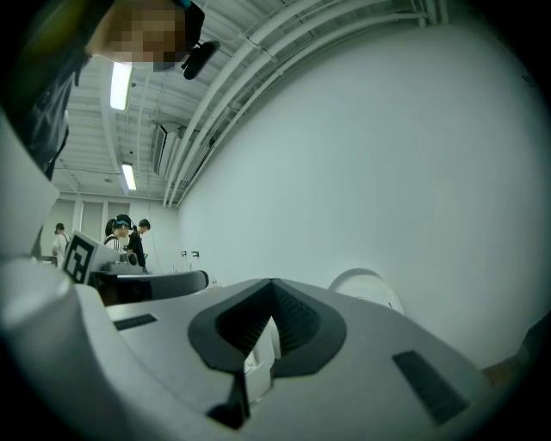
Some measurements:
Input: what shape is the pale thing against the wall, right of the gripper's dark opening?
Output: It looks round, with its lower part hidden behind the gripper.
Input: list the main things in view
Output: gripper, people, white wall, ceiling pipes, ceiling lights, black-and-white marker
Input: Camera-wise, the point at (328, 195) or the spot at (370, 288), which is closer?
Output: spot at (370, 288)
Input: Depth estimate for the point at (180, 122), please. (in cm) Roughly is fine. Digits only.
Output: 136
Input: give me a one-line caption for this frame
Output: Fisheye view over a grey gripper in a white-walled room, with a person close by and others in the background.
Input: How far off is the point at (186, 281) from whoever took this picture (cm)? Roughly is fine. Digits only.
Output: 11
